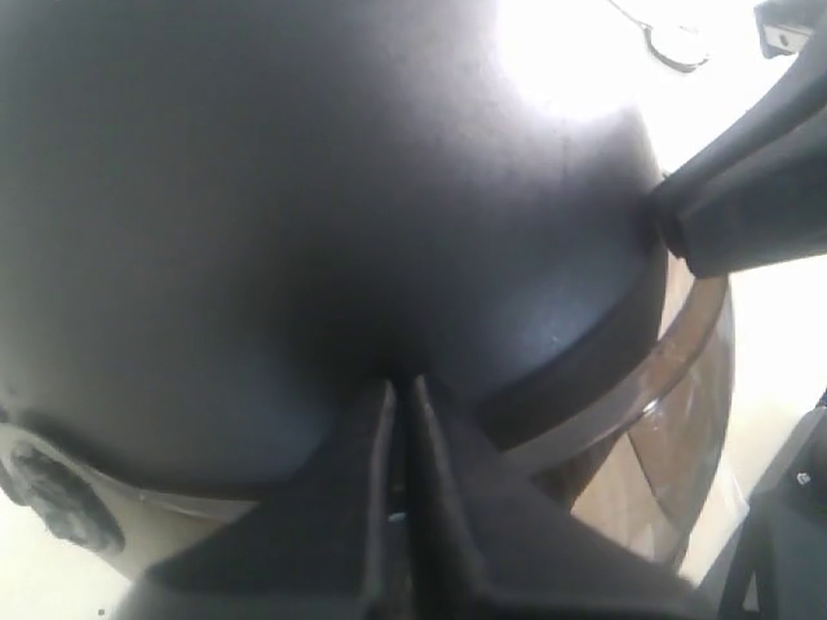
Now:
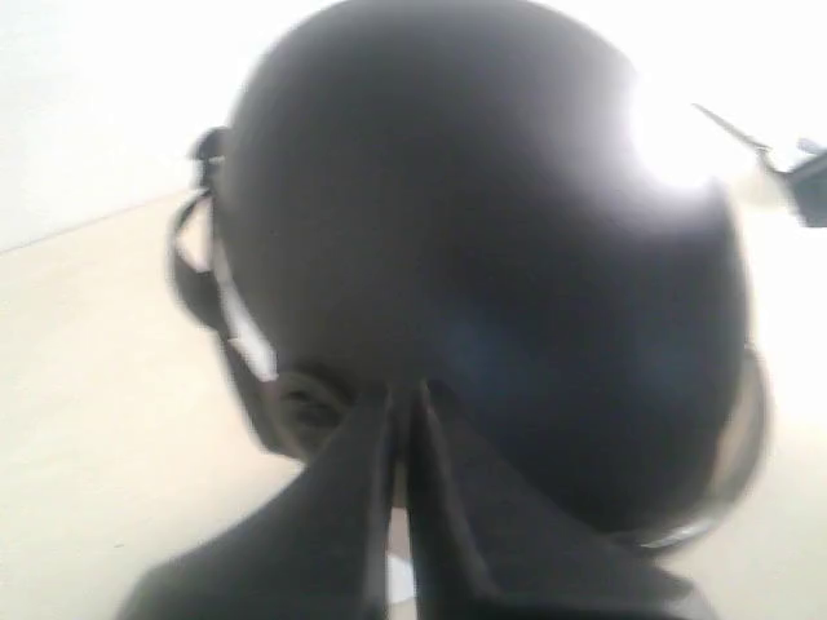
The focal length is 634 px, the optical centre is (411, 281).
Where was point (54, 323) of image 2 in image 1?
out of view
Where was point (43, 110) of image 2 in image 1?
out of view
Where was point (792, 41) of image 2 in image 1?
out of view
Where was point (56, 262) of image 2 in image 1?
out of view
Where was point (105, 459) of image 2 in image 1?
out of view
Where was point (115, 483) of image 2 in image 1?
out of view
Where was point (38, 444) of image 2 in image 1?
out of view
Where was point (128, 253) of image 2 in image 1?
out of view
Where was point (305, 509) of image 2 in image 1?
on the gripper
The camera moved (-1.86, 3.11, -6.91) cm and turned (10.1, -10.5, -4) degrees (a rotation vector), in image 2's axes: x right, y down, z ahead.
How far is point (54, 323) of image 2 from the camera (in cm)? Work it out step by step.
Match in image 1: out of view, so can't triangulate
Depth by eye ≈ 60.9 cm
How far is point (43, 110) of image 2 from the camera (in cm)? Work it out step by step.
Match in image 1: out of view, so can't triangulate
Depth by eye ≈ 57.7 cm
